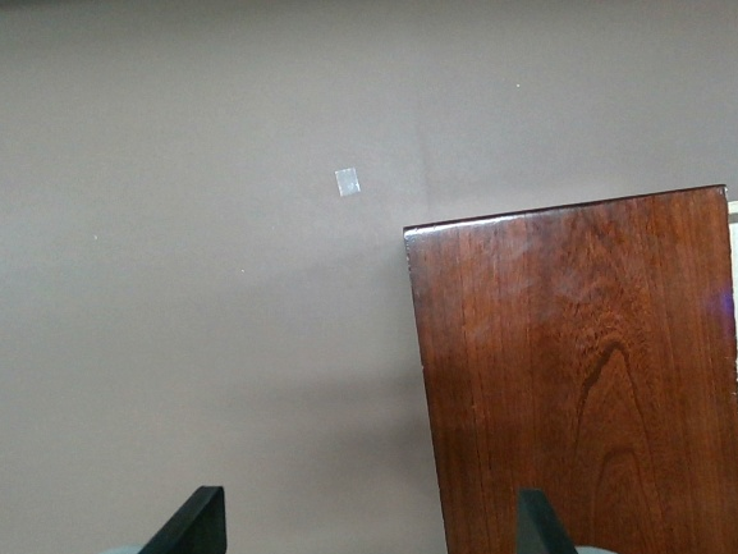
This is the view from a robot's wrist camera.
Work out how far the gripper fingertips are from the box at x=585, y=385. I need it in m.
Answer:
Around 0.285m
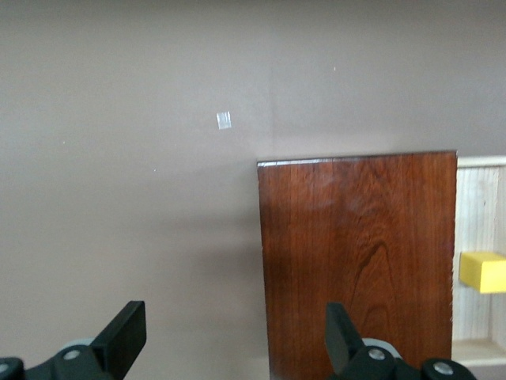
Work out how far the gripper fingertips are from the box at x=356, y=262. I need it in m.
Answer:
Around 0.282m
